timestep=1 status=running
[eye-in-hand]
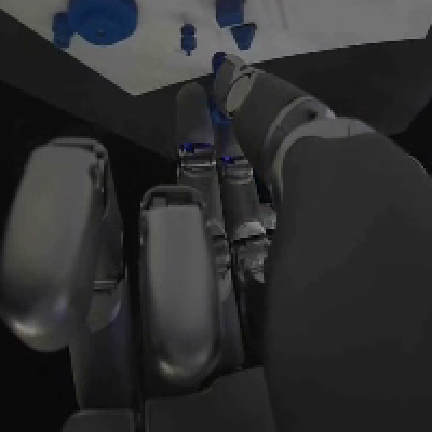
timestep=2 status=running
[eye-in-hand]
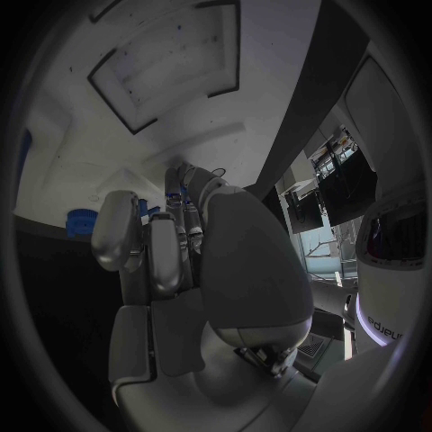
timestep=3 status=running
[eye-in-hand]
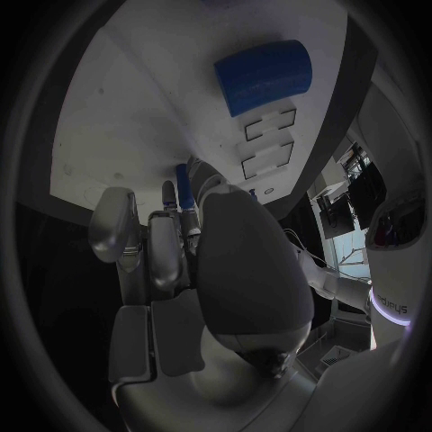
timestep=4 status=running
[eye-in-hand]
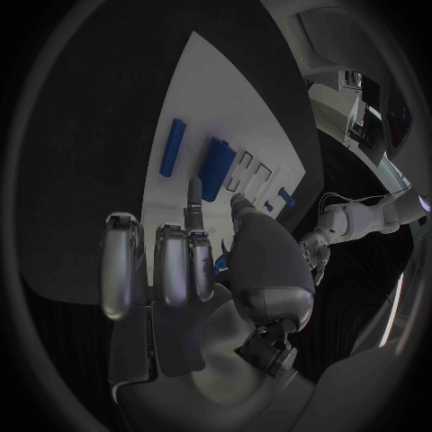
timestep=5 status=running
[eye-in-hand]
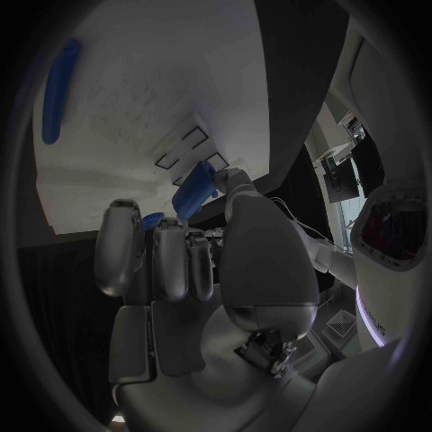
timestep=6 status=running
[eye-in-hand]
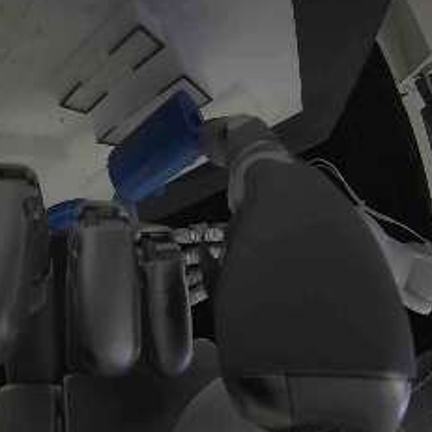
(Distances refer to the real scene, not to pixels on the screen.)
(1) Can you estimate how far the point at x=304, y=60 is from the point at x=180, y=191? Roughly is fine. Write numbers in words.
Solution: fourteen inches
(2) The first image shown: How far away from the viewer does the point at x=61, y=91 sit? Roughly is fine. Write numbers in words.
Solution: fourteen inches
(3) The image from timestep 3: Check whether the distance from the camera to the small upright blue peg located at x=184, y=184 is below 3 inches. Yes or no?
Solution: no
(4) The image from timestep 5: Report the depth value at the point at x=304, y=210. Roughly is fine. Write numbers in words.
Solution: forty-four inches
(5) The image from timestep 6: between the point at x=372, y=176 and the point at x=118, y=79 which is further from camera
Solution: the point at x=372, y=176
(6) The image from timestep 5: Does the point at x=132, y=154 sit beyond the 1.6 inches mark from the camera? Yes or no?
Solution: yes
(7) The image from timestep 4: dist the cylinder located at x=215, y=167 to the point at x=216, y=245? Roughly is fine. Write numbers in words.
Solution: seven inches
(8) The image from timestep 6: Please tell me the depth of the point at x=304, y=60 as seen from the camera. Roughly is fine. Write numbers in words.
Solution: eight inches
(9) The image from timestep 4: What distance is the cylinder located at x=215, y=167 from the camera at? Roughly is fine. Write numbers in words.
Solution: five inches
